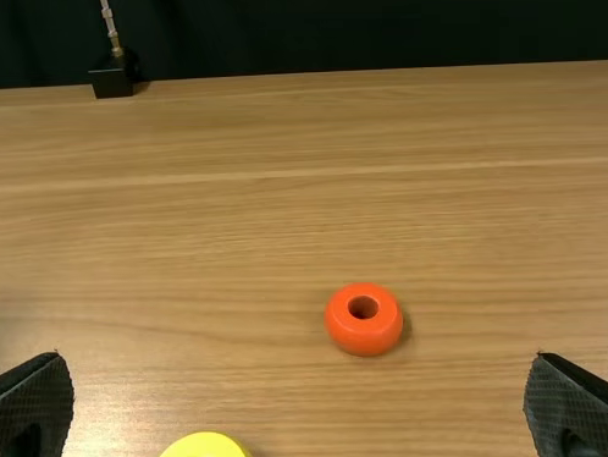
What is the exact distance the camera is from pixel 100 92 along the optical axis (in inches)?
22.07

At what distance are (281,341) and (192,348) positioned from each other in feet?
0.170

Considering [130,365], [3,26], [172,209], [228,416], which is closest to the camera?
[228,416]

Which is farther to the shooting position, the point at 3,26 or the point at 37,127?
the point at 3,26

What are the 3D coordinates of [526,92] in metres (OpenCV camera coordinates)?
(0.249, -0.152, 0.523)

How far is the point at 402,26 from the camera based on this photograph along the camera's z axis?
0.657 meters

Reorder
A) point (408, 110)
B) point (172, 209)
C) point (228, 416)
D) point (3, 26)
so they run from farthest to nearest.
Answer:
point (3, 26), point (408, 110), point (172, 209), point (228, 416)

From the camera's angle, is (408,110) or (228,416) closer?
(228,416)

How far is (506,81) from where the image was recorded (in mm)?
550

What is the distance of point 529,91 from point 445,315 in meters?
0.357

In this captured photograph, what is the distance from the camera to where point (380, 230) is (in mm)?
352

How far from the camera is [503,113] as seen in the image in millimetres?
489

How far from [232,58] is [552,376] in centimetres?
69.1

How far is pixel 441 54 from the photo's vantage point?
676 mm

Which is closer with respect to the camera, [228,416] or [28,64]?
[228,416]

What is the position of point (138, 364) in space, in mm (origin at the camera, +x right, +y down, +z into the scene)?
(-94, 77, 270)

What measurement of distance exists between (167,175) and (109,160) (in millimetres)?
70

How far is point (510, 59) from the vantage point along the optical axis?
0.676 metres

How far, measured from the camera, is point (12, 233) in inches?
14.44

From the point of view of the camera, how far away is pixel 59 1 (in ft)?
2.119

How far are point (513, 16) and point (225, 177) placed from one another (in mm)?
490

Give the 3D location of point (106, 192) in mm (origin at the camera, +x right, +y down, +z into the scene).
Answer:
(-171, -31, 406)

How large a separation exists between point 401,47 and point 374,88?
0.171m
